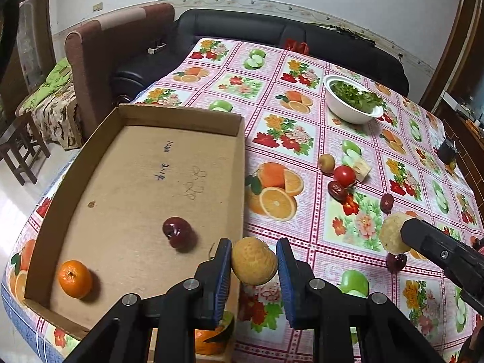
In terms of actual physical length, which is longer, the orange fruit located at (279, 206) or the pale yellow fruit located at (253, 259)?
The orange fruit

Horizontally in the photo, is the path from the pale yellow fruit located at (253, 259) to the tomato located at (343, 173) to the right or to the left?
Right

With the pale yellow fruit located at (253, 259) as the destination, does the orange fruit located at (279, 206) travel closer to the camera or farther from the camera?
Closer

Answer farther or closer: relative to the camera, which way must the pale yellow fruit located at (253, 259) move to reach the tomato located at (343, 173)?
Farther

